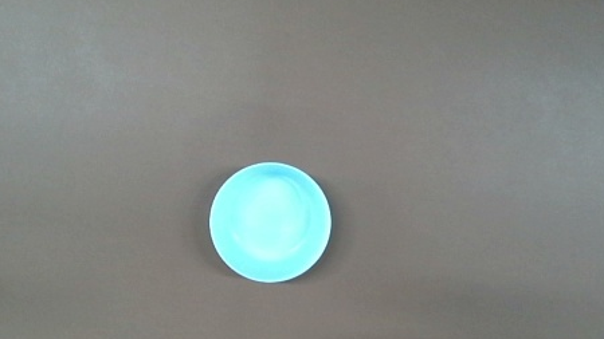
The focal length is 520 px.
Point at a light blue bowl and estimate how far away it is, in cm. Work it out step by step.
Location: (270, 217)
Edge pixels: (210, 222), (330, 222)
Apparent size = 330 − 210 = 120 px
Physical size ≈ 12.2 cm
Depth = focal length × physical size / apparent size = 520 × 12.2 / 120 = 52.9 cm
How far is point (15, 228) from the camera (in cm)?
56.3
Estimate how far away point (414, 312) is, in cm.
56.2
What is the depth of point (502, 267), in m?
0.555
